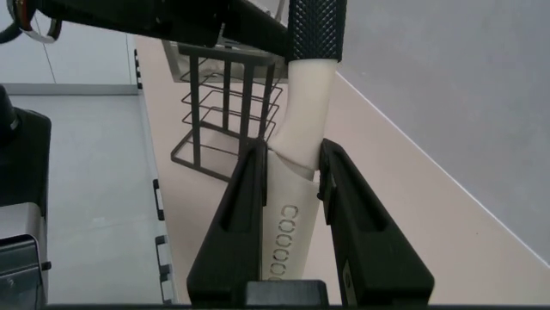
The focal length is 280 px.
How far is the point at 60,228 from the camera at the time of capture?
101.9cm

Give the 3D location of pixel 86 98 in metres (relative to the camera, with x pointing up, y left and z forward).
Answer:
(0.309, 1.026, 1.549)

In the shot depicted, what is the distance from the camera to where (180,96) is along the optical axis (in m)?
0.508

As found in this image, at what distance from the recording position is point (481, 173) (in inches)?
19.61

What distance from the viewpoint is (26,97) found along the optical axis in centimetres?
148.7

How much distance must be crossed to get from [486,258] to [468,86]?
0.295m

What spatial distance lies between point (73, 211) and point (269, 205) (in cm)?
123.7

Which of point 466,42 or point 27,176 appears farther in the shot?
point 466,42

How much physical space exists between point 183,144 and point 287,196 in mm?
347

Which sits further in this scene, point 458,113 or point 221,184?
point 458,113

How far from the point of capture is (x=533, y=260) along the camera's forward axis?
0.428m

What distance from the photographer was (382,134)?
61.1cm

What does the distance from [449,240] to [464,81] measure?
0.291 metres

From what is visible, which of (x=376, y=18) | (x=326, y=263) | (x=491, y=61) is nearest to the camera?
(x=326, y=263)

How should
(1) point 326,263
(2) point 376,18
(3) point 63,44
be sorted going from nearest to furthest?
(1) point 326,263 → (2) point 376,18 → (3) point 63,44

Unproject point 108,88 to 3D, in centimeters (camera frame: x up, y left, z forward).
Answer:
(36.9, 90.9, 156.1)

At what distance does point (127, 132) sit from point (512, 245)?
1490 mm

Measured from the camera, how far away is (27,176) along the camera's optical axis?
0.372 metres

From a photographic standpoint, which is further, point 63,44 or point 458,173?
point 63,44

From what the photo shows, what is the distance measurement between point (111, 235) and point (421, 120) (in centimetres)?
106.5

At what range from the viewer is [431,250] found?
407 mm

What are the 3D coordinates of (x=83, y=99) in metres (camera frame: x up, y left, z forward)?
(0.303, 1.035, 1.540)

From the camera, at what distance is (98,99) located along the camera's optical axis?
1556 millimetres
